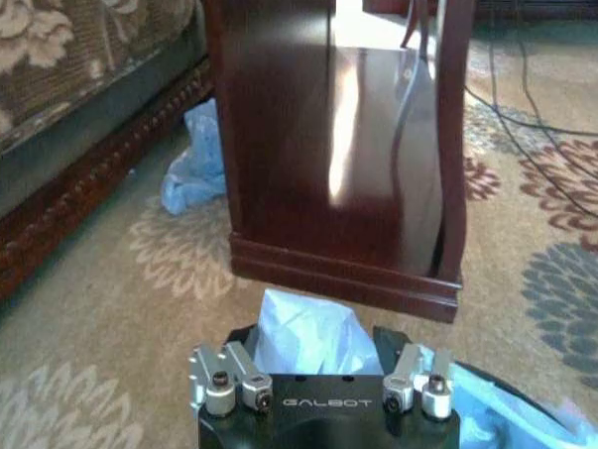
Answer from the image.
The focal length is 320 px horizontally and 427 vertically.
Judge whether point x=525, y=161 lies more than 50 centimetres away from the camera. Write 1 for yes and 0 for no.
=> 1
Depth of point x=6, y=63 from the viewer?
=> The depth is 46.2 centimetres.
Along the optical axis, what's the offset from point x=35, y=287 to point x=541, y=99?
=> About 64.1 centimetres further away.
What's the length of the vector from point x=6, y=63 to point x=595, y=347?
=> Approximately 99.8 centimetres.
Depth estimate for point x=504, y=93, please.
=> Roughly 136.9 centimetres.
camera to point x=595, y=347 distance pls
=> It's about 55.7 centimetres away.
